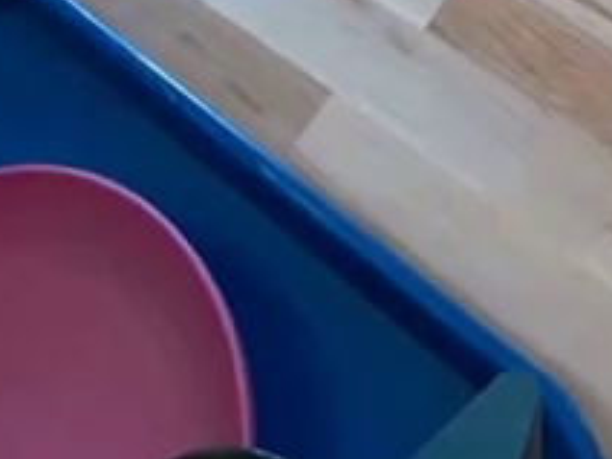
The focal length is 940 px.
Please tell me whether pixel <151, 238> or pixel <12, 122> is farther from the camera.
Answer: Pixel <12, 122>.
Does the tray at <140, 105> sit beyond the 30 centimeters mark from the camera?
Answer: Yes.
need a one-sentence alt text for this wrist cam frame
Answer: A round pink dish sits in a blue tray on a wood-plank surface, partly cut off at the left edge.
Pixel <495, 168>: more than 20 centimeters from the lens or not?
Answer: Yes.
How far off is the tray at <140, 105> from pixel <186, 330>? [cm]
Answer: 11.7 centimeters.
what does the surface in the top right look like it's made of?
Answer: Wood, or a wood-look laminate
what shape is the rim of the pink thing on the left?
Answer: Round, partly cut off
